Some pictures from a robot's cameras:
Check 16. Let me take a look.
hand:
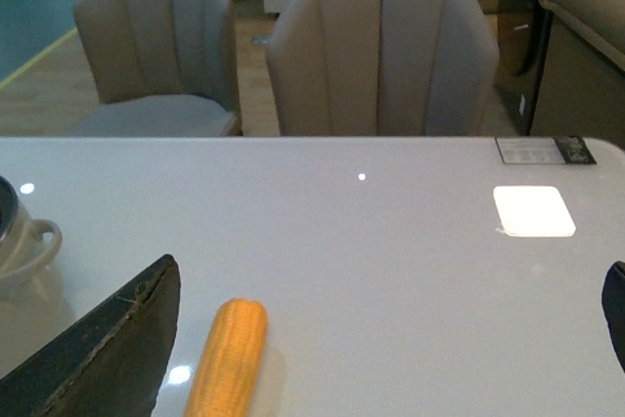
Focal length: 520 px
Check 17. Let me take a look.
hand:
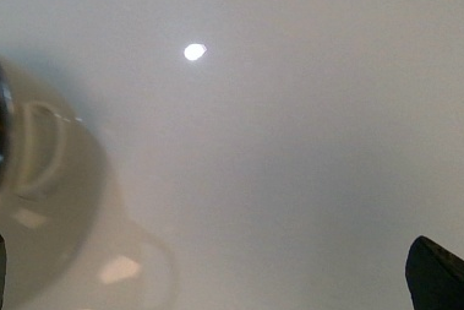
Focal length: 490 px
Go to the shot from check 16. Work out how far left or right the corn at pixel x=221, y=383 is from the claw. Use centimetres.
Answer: left 10.8 centimeters
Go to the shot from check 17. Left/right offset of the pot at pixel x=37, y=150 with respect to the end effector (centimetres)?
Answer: left 10.4 centimeters
